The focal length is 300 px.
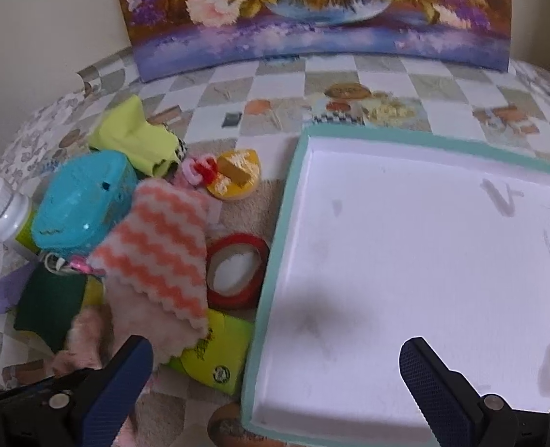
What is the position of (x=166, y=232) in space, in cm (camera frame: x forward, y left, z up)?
(18.1, 6.9, -0.5)

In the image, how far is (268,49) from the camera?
15.04 inches

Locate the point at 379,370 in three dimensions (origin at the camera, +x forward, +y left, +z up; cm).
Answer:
(16.3, -6.7, -9.1)

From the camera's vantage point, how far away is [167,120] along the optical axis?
0.349 meters

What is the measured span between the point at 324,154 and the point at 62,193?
221 mm

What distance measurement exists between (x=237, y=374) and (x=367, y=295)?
0.327 ft

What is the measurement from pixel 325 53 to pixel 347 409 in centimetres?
42.3

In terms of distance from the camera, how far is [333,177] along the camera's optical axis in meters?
0.248

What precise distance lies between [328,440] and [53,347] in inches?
8.51

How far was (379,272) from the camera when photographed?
0.647ft

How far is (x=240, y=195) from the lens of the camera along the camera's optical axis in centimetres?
24.4

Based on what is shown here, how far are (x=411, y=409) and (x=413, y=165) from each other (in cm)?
19.7

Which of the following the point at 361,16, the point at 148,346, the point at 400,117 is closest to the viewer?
the point at 148,346

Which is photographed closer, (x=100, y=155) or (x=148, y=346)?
(x=148, y=346)

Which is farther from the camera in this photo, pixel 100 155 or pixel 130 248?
pixel 100 155

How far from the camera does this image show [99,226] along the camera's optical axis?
0.172 metres

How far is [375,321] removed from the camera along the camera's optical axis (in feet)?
0.591

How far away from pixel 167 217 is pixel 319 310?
118 millimetres

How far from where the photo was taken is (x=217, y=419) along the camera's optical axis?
0.164m

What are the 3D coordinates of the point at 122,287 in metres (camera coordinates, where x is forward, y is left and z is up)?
(0.167, 0.097, -0.039)

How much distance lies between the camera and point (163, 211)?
184 mm

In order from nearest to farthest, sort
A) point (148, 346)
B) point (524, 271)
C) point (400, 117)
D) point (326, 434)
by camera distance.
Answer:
point (148, 346), point (326, 434), point (524, 271), point (400, 117)
